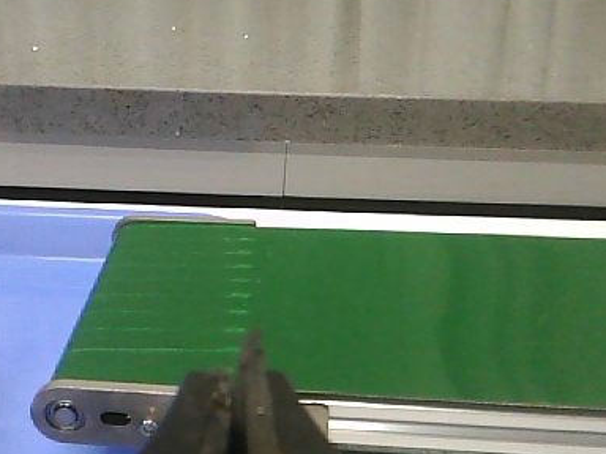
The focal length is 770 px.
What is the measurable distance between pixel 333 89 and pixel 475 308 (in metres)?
0.276

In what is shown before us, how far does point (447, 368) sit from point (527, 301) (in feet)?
0.243

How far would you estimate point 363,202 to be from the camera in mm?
639

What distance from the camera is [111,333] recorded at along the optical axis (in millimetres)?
333

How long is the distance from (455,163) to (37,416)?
1.347 feet

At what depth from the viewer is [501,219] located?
63.3 cm

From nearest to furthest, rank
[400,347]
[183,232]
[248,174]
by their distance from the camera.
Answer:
[400,347] < [183,232] < [248,174]

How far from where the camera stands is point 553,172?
62.3 cm

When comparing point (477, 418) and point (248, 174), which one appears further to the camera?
point (248, 174)

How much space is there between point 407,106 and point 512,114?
7.7 cm

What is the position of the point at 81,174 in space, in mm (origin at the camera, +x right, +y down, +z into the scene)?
(-181, -43, 620)

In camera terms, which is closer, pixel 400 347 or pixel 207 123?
pixel 400 347

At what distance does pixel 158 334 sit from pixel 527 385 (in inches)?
6.07

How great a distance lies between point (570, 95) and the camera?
600mm

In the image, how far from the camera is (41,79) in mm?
589

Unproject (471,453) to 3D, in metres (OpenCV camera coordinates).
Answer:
(0.065, 0.089, 0.309)

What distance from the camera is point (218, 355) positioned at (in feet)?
1.061

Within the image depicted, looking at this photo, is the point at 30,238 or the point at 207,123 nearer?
the point at 30,238

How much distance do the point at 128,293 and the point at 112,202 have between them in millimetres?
285

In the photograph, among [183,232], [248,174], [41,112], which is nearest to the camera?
[183,232]

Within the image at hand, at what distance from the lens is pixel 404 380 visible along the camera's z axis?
315 mm

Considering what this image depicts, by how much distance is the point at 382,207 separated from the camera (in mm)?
641

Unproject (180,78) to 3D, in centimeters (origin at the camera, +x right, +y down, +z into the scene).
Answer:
(-9.7, -11.8, 61.0)
